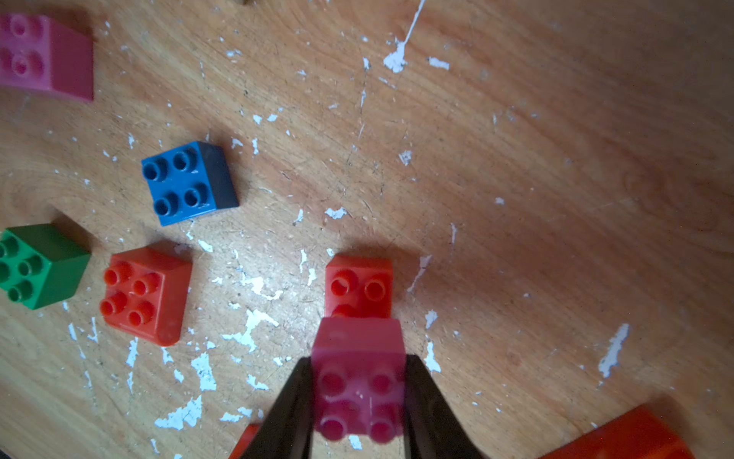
Operator: Depth to the pink brick at x=359, y=391, please. (in mm) Format: JSON
Robot: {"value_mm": 78}
Operator: Depth to point x=118, y=41, please. (in mm) Format: JSON
Robot: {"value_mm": 140}
Operator: Depth to point x=285, y=67, please. (in mm) Format: JSON
Robot: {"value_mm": 132}
Operator: Depth to point x=166, y=390, please. (in mm) Format: JSON
Robot: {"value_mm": 161}
Operator: Depth to point x=120, y=381, please. (in mm) Format: JSON
Robot: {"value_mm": 165}
Operator: Depth to the red brick at x=359, y=284, please. (in mm) Format: JSON
Robot: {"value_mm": 117}
Operator: I'm trying to tell which is farther from the camera, point x=246, y=415 or point x=515, y=371. Format: JSON
Robot: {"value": "point x=246, y=415"}
Operator: Work out how far point x=585, y=279 is from the camera's viewpoint. (in mm) Format: JSON
Robot: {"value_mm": 127}
